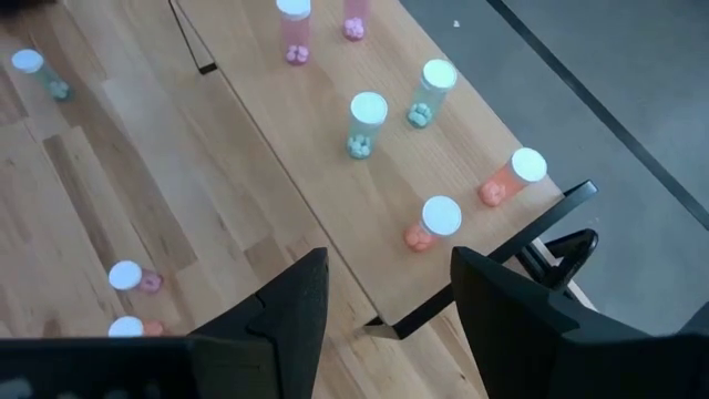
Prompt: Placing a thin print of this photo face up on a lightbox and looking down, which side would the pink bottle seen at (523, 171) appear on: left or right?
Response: right

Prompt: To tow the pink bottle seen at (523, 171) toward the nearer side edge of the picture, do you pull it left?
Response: no

